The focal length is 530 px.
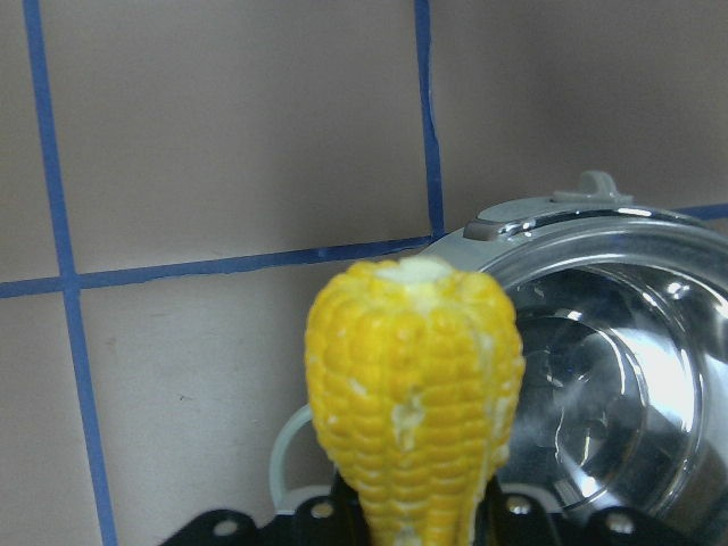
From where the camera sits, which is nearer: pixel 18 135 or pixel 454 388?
pixel 454 388

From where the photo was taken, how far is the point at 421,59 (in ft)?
1.138

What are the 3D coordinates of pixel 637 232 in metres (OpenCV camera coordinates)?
(0.118, -0.018, 0.229)

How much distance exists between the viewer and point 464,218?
35.9 cm

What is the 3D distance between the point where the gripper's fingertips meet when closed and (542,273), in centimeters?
11.4

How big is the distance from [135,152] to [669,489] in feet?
1.300

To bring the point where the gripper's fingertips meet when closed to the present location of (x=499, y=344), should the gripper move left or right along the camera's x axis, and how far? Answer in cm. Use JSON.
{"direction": "right", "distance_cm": 1.8}

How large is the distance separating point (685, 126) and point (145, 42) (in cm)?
36.4

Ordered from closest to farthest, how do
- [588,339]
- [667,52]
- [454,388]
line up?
[454,388], [588,339], [667,52]

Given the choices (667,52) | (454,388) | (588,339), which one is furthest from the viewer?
(667,52)

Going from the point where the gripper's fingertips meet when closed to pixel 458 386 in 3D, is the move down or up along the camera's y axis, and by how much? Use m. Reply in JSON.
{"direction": "up", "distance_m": 0.033}

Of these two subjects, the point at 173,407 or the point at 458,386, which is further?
the point at 173,407

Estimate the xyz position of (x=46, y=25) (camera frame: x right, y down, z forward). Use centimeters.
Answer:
(-20.4, -15.9, 33.3)

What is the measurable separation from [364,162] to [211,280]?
0.130m

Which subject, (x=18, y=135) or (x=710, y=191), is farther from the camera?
(x=710, y=191)

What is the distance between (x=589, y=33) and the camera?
0.351 m

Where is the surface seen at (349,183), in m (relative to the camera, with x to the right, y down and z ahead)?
(-0.012, -0.061, 0.353)

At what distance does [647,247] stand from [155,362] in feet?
0.998

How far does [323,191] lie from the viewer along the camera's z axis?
1.155 ft

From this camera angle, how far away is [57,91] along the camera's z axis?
337mm

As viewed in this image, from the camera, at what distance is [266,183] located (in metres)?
0.350

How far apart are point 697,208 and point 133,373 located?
1.327 feet

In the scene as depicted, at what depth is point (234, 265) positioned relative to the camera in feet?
1.161

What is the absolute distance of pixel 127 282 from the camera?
0.352 m

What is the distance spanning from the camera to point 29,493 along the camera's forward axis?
36.3 centimetres

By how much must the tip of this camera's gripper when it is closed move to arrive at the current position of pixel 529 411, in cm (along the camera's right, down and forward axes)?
(9.1, 2.9, 17.5)

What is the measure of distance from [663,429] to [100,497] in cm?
37.6
